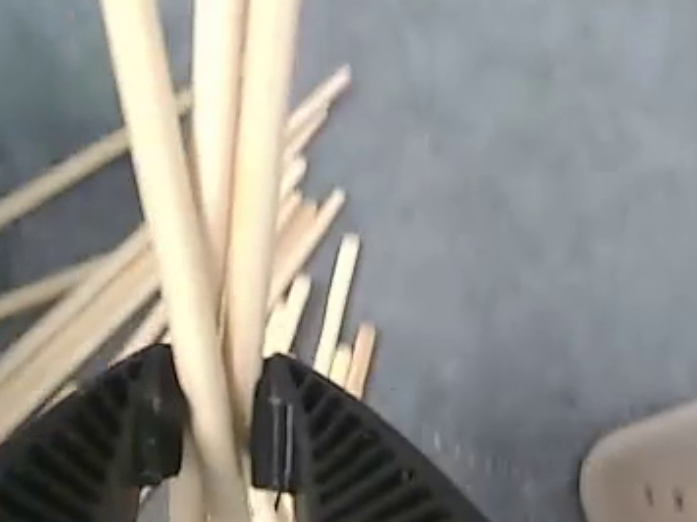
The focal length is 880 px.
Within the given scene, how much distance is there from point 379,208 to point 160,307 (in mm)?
78

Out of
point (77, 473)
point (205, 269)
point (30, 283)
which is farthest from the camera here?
point (30, 283)

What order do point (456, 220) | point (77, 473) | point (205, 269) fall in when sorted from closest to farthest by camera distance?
1. point (77, 473)
2. point (205, 269)
3. point (456, 220)

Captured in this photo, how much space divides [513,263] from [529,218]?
0.054 feet

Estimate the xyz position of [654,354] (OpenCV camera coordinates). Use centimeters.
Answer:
(10.0, 3.0, 30.1)

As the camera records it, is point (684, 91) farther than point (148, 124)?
Yes

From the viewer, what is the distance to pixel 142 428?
0.115 metres

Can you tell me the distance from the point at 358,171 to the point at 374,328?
52mm

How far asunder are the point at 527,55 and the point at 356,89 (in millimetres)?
62

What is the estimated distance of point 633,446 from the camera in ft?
0.922

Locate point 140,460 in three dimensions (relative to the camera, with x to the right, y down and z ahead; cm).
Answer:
(-2.7, 2.6, 11.3)

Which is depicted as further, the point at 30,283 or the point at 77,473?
the point at 30,283

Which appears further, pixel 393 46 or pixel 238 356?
pixel 393 46

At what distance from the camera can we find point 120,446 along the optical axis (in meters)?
0.107

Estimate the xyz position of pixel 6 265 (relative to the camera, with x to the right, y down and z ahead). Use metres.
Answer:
(-0.104, 0.002, 0.263)

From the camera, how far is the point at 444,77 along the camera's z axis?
301 mm

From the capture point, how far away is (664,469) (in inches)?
9.89

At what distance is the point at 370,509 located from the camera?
0.099 m

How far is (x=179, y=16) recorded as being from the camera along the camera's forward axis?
28.5 centimetres

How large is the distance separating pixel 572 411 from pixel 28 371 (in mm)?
170

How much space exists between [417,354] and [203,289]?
16.9 cm

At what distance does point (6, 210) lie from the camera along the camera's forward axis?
0.870 ft

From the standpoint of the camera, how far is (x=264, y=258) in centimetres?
13.0
